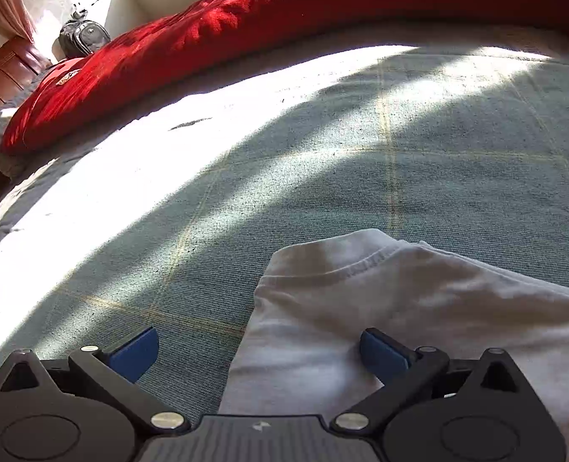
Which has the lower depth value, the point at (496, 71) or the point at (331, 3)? point at (496, 71)
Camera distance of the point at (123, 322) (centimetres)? 21.5
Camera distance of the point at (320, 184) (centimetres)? 22.8
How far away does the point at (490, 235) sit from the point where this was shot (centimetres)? 16.2
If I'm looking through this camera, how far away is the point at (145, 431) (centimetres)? 5.1
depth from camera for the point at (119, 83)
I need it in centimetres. 55.9
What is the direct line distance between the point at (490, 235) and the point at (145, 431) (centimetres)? 19.5
